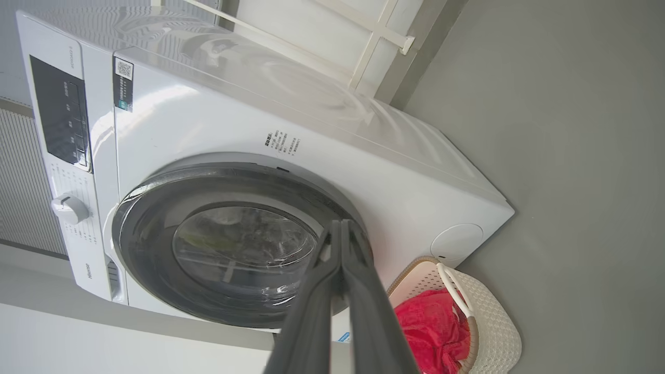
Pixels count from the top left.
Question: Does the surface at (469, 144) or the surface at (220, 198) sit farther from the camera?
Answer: The surface at (469, 144) is deeper.

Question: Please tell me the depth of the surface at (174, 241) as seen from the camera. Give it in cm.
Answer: That's 44.9 cm.

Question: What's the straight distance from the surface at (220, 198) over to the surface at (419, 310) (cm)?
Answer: roughly 38.4 cm

